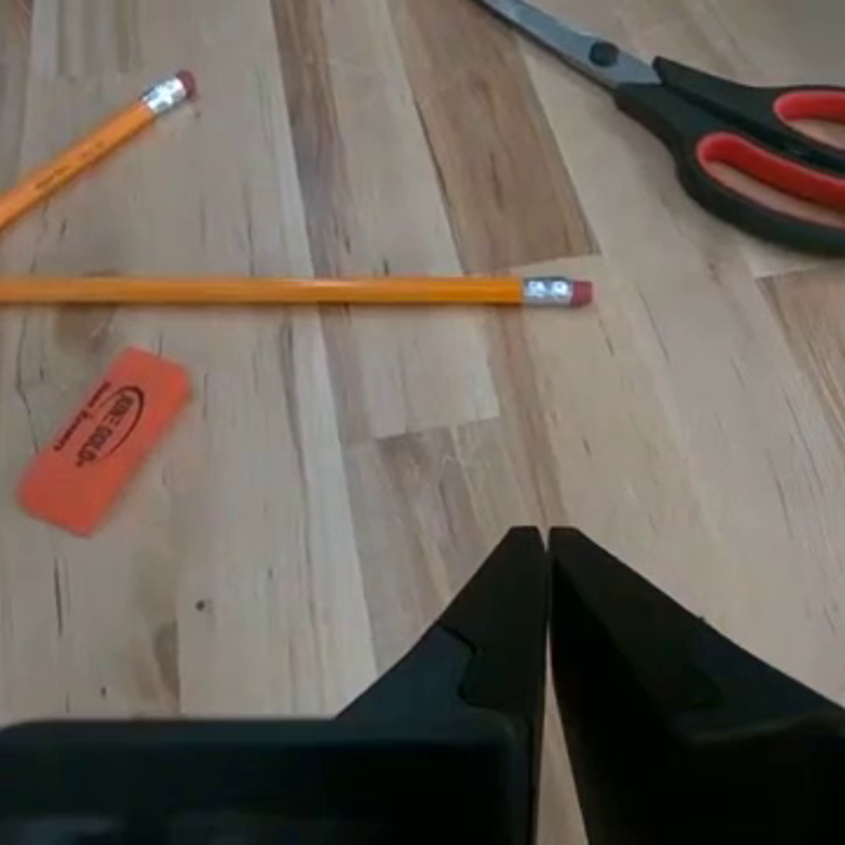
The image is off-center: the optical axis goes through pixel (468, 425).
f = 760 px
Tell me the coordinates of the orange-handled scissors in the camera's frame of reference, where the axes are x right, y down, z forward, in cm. (9.0, -9.8, 25.4)
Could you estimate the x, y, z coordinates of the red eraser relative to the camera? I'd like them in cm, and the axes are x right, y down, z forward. (-9.7, 0.3, 19.3)
